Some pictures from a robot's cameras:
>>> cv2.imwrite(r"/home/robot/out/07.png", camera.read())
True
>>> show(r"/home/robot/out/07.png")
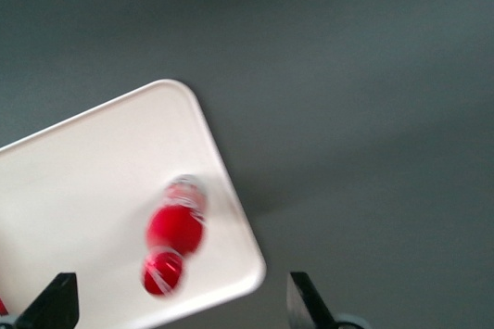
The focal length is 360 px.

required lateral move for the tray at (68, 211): Left
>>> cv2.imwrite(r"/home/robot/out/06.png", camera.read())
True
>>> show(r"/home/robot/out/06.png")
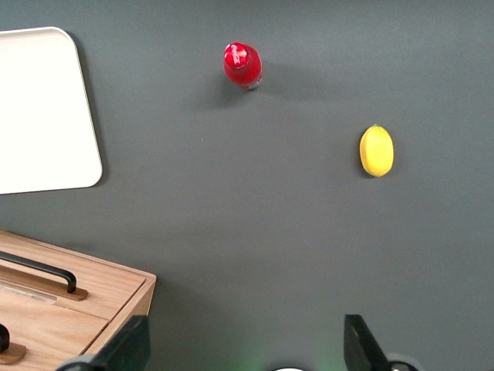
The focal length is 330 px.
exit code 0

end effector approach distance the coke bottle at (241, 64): 12.3 in
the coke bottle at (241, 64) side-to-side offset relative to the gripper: 0.8 in to the left
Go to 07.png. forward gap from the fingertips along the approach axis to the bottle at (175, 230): 4.7 in
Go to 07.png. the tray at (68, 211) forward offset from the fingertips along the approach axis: 10.2 in
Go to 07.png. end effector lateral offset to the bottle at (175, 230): 0.4 in to the left
